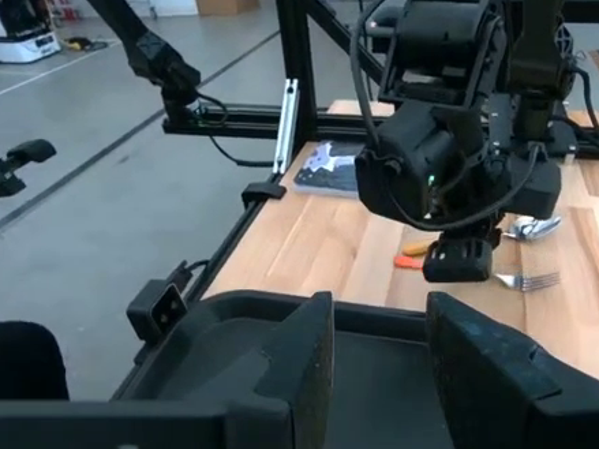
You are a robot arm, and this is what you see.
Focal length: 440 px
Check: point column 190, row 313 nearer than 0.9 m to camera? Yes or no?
Yes.
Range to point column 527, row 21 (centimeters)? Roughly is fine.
That's 52 cm.
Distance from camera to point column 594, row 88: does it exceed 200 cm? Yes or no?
Yes.
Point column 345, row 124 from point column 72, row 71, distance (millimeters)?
approx 4080 mm
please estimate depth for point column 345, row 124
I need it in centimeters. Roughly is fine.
Point column 345, row 124 sits about 77 cm away.
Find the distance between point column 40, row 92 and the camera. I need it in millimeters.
3736 mm from the camera.
